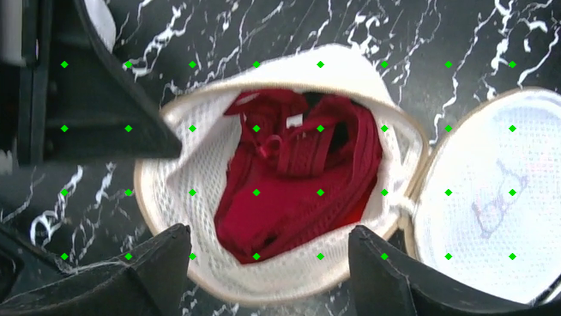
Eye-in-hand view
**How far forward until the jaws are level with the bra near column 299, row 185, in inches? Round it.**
3 inches

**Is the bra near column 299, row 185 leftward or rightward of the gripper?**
right

